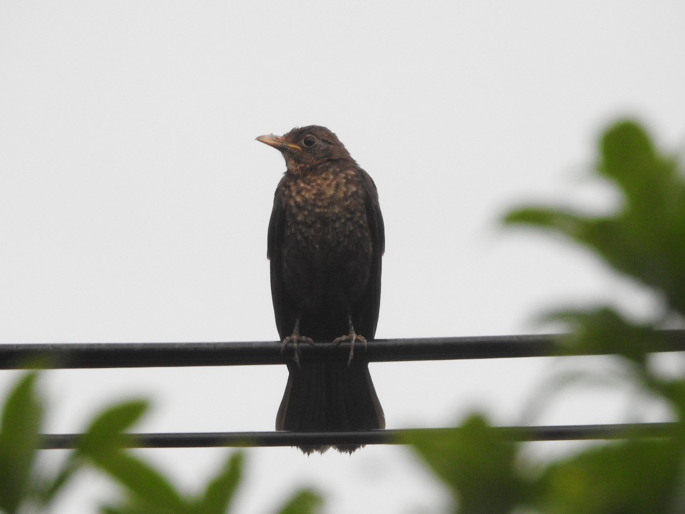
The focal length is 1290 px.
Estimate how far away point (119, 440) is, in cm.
42.6
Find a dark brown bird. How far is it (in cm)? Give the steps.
Position in the image: (325, 281)
Endpoints: (314, 125), (339, 449)
Size in the image = √((339 - 314)² + (449 - 125)²) = 325 px
Physical size ≈ 23.5 cm
Distance = focal length · physical size / size in the image = 1290 · 23.5 / 325 = 93.3 cm
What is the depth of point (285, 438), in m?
0.65
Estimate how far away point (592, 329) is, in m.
0.43
